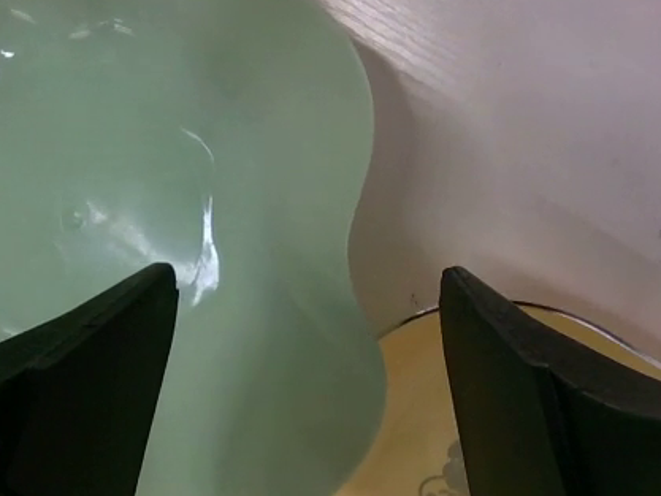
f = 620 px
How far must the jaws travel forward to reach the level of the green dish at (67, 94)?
3.0 inches

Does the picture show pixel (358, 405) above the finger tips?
no

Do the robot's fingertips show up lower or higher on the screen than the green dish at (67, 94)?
lower

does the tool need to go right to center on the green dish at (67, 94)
no

